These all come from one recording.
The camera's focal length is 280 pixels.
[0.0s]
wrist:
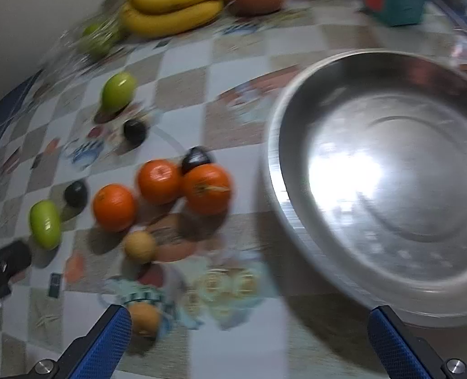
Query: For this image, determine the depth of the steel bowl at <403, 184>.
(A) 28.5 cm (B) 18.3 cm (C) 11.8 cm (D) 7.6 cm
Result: (B) 18.3 cm
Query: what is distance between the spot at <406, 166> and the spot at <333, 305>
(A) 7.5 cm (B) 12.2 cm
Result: (B) 12.2 cm
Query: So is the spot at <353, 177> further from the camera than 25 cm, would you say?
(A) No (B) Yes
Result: (A) No
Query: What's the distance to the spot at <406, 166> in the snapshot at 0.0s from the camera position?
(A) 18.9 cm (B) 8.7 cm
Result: (A) 18.9 cm
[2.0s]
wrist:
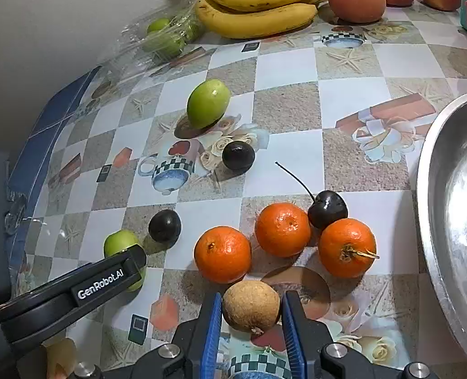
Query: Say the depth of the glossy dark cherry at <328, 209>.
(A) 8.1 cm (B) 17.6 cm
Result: (B) 17.6 cm
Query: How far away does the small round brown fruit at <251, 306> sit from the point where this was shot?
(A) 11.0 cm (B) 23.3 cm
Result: (A) 11.0 cm
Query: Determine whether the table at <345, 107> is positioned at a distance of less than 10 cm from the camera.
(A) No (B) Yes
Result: (A) No
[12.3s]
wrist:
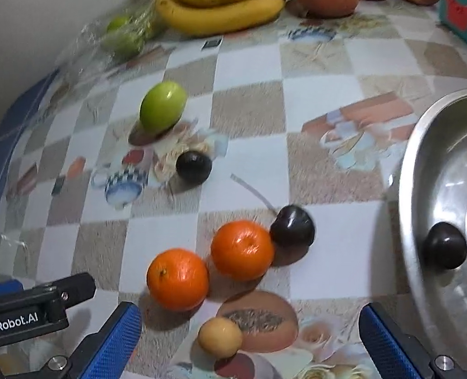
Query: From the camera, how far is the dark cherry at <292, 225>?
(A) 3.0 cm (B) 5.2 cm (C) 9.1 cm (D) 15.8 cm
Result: (D) 15.8 cm
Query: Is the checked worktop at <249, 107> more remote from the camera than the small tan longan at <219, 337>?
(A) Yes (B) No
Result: (A) Yes
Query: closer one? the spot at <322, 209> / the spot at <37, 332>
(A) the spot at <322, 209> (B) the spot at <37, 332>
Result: (B) the spot at <37, 332>
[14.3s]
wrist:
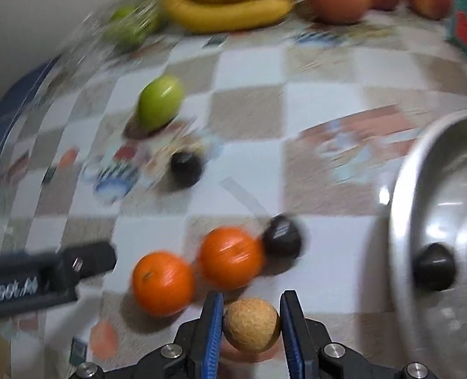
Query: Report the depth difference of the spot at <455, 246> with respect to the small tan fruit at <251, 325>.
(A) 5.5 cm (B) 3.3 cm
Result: (B) 3.3 cm
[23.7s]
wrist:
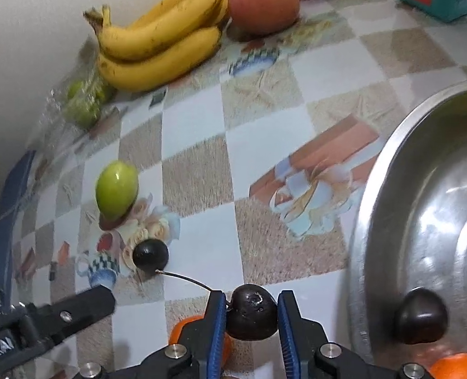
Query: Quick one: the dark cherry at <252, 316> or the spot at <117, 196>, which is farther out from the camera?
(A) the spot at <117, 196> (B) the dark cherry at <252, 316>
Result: (A) the spot at <117, 196>
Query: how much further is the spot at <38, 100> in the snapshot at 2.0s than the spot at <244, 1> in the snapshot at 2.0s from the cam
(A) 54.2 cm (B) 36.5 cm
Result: (B) 36.5 cm
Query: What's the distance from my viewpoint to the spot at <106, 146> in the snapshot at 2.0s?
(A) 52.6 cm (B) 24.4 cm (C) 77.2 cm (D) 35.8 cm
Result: (D) 35.8 cm
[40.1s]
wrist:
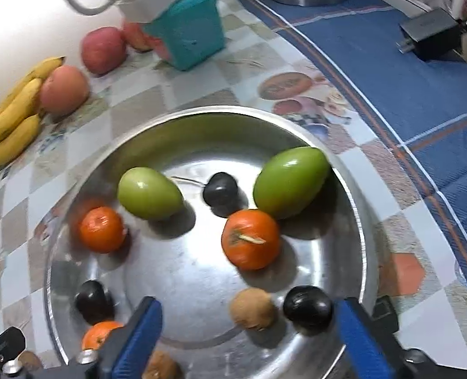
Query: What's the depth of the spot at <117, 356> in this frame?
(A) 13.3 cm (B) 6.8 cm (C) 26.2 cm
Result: (B) 6.8 cm
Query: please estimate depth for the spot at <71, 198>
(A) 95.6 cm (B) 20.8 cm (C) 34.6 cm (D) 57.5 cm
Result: (B) 20.8 cm
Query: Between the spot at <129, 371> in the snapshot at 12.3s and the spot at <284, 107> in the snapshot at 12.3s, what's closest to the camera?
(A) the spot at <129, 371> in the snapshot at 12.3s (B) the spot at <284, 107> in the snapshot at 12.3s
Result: (A) the spot at <129, 371> in the snapshot at 12.3s
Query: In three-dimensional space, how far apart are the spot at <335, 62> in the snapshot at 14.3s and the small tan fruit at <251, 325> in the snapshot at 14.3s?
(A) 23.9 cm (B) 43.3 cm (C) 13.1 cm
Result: (A) 23.9 cm
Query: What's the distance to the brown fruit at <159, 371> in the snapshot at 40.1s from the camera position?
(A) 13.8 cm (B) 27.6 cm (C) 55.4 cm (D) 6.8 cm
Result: (A) 13.8 cm
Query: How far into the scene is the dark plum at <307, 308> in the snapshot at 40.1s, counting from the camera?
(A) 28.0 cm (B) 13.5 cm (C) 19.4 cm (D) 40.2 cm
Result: (B) 13.5 cm
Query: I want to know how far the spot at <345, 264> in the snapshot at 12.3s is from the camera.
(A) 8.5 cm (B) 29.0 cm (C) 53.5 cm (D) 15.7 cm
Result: (D) 15.7 cm
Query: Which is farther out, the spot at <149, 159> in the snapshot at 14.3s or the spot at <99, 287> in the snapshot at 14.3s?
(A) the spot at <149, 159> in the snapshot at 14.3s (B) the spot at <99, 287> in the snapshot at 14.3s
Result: (A) the spot at <149, 159> in the snapshot at 14.3s
